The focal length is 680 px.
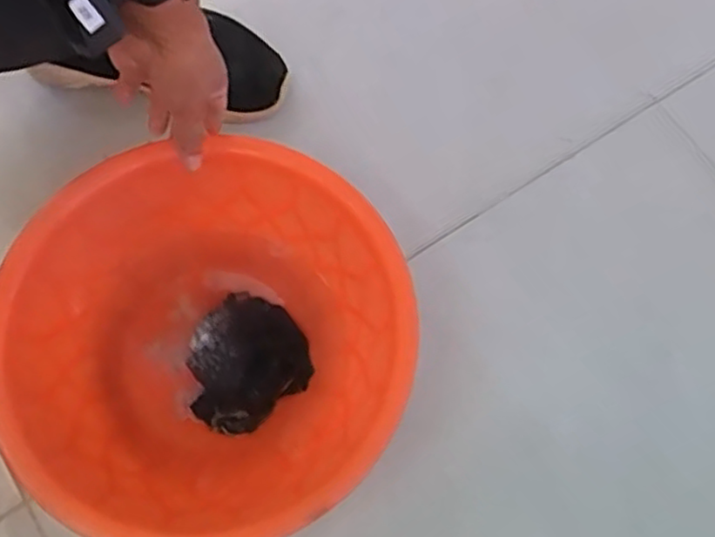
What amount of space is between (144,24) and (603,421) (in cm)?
60.0

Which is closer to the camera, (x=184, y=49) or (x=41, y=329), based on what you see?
(x=184, y=49)

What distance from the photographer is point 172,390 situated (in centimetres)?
67.3

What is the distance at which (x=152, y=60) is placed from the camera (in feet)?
1.67

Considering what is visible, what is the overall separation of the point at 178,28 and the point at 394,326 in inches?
11.55

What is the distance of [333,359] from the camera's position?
0.70m

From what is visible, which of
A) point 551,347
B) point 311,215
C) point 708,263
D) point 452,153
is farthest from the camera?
point 452,153

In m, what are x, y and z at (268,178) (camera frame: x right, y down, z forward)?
(-0.086, -0.088, 0.664)

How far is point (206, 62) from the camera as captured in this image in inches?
20.79

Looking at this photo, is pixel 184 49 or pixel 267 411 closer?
pixel 184 49

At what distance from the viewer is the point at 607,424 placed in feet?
2.44

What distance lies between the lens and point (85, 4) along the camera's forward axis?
429 millimetres

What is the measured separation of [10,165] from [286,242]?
0.40 metres

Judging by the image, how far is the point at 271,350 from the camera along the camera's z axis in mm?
658

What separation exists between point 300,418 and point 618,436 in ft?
1.14

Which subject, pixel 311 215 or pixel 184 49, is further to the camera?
pixel 311 215

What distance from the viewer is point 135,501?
1.869ft

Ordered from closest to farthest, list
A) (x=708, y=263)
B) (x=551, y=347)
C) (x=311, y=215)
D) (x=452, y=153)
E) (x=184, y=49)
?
(x=184, y=49), (x=311, y=215), (x=551, y=347), (x=708, y=263), (x=452, y=153)

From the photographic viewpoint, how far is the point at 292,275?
2.391 feet

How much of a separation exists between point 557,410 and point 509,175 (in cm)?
36.3

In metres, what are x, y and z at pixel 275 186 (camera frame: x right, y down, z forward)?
(-0.080, -0.080, 0.670)

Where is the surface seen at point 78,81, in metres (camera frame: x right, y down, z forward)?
(-0.319, -0.214, 0.781)

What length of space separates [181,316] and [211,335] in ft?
0.31
